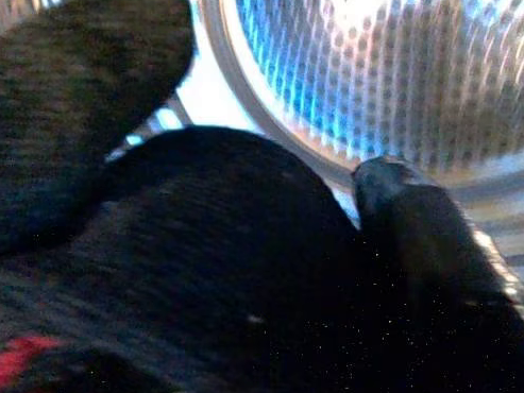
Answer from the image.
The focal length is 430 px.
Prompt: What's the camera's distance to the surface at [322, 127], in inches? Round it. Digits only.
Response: 16

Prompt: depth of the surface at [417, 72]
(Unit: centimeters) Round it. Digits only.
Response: 37

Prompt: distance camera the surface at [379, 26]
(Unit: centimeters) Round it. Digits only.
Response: 37

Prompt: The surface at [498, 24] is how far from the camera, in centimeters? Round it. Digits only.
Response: 33

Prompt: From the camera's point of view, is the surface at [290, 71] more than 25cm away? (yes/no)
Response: Yes.

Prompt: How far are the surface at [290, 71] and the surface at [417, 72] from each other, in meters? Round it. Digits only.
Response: 0.11

